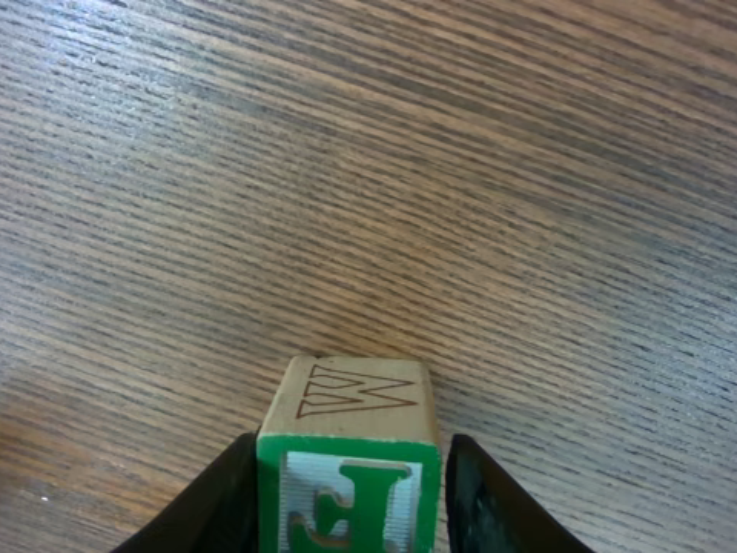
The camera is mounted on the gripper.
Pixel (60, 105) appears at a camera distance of 9.7 cm.
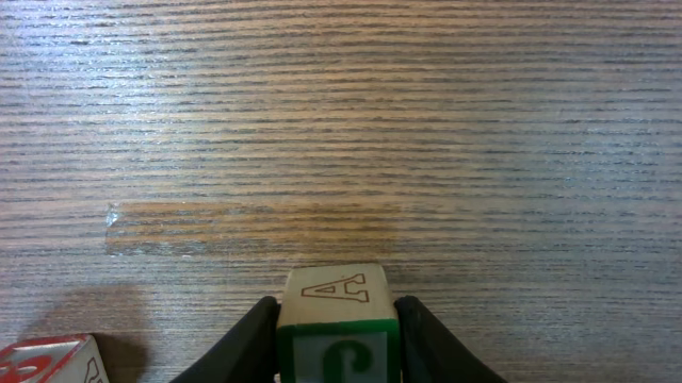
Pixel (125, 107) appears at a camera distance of 9.9 cm.
